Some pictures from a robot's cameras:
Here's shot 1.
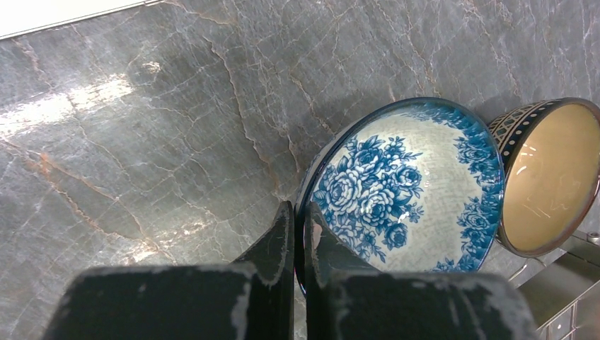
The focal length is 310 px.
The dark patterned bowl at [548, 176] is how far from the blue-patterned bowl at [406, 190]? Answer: 6 in
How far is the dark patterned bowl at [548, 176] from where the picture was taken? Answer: 9 in
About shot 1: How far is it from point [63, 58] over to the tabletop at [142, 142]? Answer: 2 in
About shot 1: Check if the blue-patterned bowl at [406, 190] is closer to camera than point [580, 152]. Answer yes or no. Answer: yes
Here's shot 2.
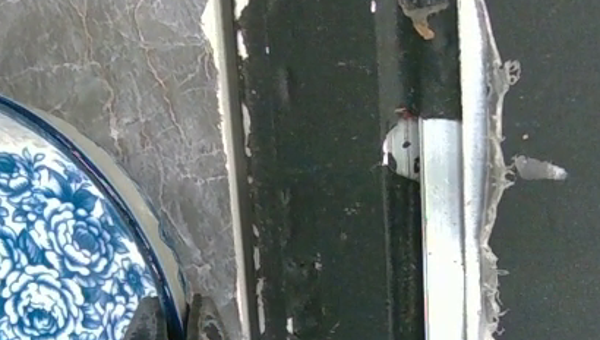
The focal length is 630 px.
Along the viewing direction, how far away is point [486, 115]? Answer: 7 in
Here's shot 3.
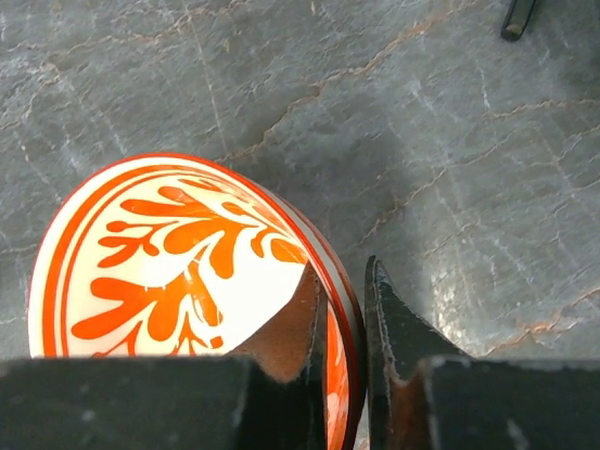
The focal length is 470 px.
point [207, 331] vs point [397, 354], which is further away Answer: point [207, 331]
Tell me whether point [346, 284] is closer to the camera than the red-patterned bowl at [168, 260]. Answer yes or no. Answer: yes
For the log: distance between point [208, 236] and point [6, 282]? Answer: 4 in
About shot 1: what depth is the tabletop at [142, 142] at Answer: 6 in
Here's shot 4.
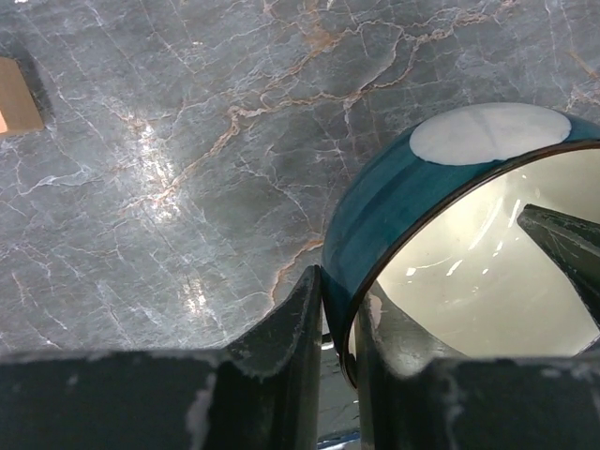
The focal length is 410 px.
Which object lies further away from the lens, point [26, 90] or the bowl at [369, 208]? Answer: point [26, 90]
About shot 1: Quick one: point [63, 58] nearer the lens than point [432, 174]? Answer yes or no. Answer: yes
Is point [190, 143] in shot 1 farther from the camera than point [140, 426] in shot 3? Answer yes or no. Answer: yes
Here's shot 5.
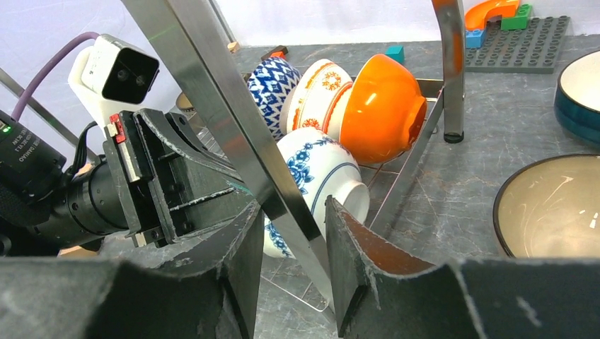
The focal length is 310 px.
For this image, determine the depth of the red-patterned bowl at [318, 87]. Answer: 13 in
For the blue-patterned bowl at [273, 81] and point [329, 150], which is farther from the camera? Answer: the blue-patterned bowl at [273, 81]
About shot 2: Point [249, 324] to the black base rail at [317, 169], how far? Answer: 2 in
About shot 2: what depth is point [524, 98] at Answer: 6 in
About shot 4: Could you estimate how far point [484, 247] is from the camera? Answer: 6 in
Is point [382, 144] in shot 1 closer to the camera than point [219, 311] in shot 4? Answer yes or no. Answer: yes
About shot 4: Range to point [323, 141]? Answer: 7 in
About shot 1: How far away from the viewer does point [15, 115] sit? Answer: 5 in
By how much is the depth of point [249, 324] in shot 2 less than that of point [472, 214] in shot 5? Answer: 4 in
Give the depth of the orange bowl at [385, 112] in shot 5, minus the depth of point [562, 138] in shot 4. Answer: 7 in
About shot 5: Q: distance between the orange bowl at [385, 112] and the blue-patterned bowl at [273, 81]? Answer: 6 in
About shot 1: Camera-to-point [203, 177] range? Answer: 7 in
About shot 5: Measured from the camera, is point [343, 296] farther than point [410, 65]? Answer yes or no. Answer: no
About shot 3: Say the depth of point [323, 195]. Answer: 8 in
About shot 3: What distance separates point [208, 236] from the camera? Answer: 7 in
